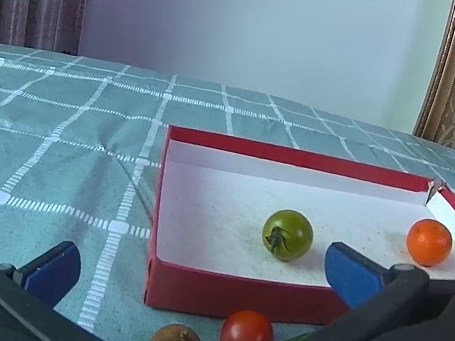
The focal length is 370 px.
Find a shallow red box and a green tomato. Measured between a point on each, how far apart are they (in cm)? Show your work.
Shallow red box: at (207, 229), depth ≈ 26.0 cm
Green tomato: at (287, 236), depth ≈ 23.5 cm
Difference in the image plane ≈ 5.2 cm
Depth difference = 26.0 − 23.5 = 2.5 cm
Total distance = √(difference in the image plane² + depth difference²) = √(5.2² + 2.5²) = 5.8 cm
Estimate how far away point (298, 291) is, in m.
0.18
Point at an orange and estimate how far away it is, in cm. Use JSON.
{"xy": [428, 240], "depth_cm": 26.6}
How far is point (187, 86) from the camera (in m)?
0.63
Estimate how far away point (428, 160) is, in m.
0.59
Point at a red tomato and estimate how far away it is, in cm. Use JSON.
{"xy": [248, 328], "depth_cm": 16.3}
